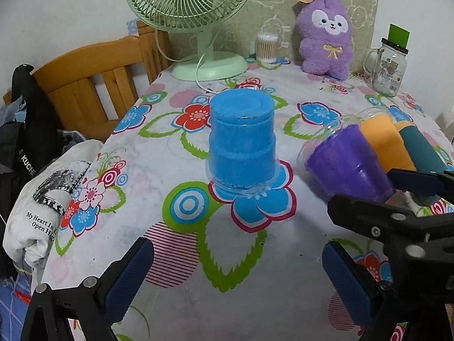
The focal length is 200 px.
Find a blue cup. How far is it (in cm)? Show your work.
Location: (241, 163)
Endpoints: (242, 88), (242, 190)
Size in the image = 190 - 88 = 102 px
Actual size ~ 9.3 cm
Distance from the camera = focal length * actual size / size in the image = 200 * 9.3 / 102 = 18.2 cm
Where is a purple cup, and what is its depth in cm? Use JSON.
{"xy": [343, 164], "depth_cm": 14.7}
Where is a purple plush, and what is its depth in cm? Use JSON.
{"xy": [323, 22], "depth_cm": 31.6}
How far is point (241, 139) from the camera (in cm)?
15.4
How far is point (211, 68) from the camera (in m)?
0.366
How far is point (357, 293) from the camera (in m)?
0.067
